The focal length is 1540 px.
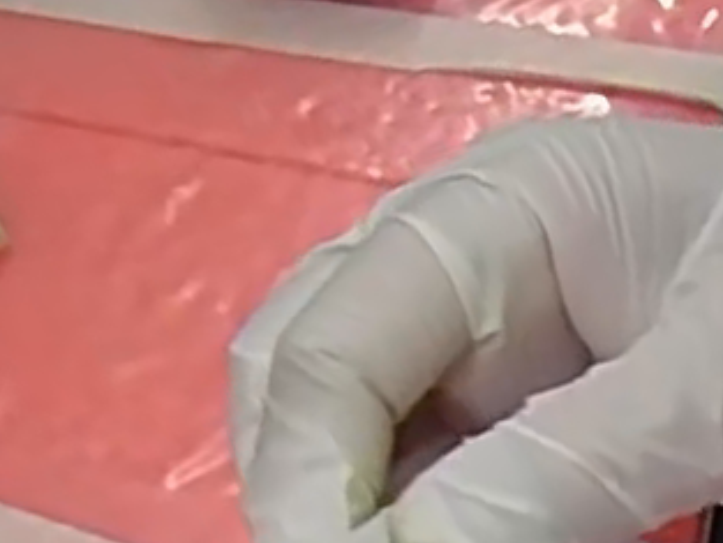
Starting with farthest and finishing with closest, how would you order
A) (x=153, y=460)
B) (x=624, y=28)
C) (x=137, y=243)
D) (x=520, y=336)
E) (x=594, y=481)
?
(x=624, y=28) → (x=137, y=243) → (x=153, y=460) → (x=520, y=336) → (x=594, y=481)

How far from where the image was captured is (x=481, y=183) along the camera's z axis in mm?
206

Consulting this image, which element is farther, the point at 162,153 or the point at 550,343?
the point at 162,153

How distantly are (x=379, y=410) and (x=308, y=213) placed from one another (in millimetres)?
129

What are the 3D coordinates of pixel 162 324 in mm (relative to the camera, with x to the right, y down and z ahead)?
(-39, 10, 310)

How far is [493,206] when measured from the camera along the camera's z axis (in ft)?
0.67

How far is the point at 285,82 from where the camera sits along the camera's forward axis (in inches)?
13.81

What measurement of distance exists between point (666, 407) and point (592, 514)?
0.02m

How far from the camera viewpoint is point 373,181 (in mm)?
331

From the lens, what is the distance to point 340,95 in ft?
1.14

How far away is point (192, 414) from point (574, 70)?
0.396 ft

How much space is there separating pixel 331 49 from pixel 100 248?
0.07 m

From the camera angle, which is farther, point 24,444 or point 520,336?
point 24,444

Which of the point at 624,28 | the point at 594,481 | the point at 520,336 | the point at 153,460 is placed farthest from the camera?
the point at 624,28

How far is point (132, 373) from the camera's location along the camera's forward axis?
0.996 ft

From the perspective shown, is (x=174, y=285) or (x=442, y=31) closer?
(x=174, y=285)

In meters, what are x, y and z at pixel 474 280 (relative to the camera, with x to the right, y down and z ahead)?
(0.015, 0.001, 0.204)

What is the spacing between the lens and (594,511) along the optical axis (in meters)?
0.19

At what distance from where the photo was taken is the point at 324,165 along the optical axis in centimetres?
33.6

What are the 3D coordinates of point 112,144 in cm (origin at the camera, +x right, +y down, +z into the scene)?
(-5.5, -2.8, 34.3)

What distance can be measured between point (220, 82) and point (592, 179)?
164mm

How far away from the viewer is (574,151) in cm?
21.0

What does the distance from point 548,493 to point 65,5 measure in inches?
8.92
